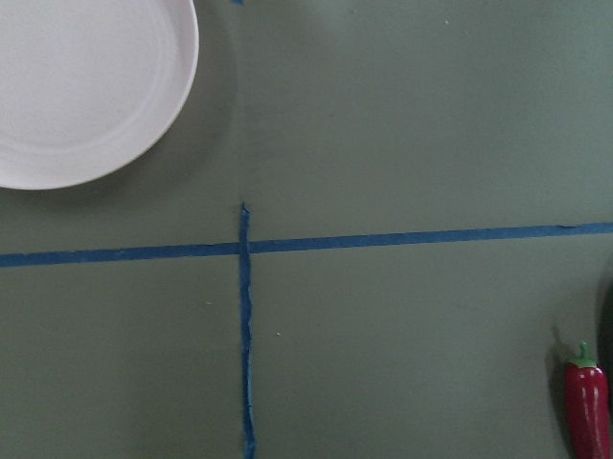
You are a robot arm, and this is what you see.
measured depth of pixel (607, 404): 35.5 centimetres
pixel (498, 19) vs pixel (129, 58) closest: pixel (129, 58)
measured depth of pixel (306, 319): 33.6 centimetres
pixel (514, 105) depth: 35.8 centimetres
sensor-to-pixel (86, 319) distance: 32.1 centimetres
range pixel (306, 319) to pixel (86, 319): 15.9 centimetres
